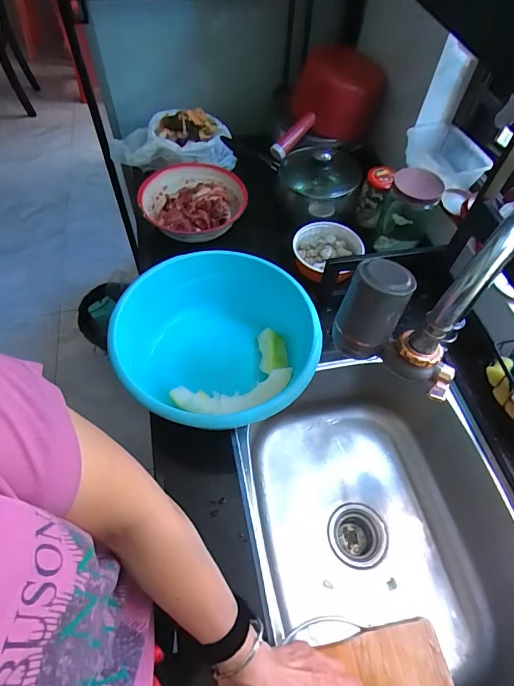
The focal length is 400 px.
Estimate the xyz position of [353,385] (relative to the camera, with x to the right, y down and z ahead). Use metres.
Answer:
(0.204, 0.089, 0.849)

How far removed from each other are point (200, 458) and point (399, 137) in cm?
78.4

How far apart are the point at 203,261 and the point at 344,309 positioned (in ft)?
1.11

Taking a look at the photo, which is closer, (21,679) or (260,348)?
(21,679)

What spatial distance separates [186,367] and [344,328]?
0.40m

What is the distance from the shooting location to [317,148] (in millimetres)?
915

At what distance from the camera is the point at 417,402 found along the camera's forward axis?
817 mm

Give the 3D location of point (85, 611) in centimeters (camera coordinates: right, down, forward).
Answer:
(-9.9, 15.4, 23.1)

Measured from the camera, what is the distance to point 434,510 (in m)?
0.78

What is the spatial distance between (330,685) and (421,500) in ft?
1.53

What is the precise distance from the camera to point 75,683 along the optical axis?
0.22 meters

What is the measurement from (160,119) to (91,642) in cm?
108.6

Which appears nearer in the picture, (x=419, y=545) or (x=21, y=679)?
(x=21, y=679)

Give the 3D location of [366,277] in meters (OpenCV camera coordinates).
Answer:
(0.111, -0.066, 0.407)

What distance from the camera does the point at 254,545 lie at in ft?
1.86

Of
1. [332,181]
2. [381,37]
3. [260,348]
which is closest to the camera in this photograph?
[260,348]

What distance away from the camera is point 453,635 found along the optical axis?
675 millimetres

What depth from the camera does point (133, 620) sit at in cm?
35.1

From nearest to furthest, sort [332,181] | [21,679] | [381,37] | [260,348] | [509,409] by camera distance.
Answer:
[21,679]
[509,409]
[260,348]
[332,181]
[381,37]

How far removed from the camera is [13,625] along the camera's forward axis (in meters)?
0.19

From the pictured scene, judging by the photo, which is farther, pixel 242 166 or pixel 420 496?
pixel 242 166

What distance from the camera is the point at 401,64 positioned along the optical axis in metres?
0.89

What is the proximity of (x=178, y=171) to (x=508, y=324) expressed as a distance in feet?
2.44
